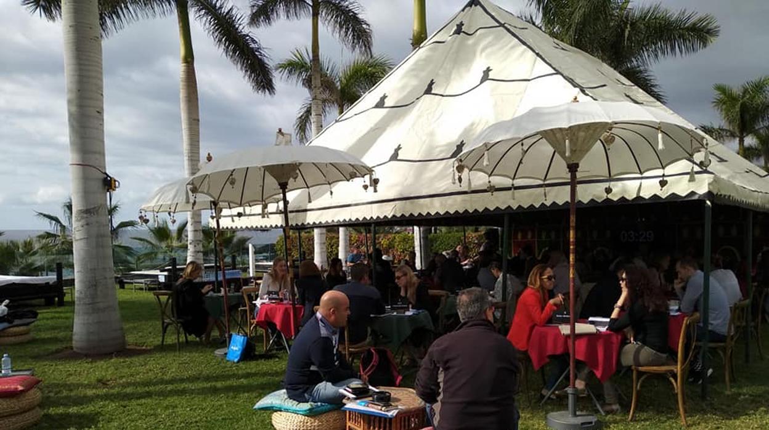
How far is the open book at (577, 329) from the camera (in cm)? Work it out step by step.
Endpoints: (558, 330), (597, 328)
True size ≈ 37.5 cm
Apparent size = √((597 - 558)² + (330 - 328)²) = 39 px
Focal length ≈ 590 px
Depth = focal length · true size / apparent size = 590 · 37.5 / 39 = 567.3 cm
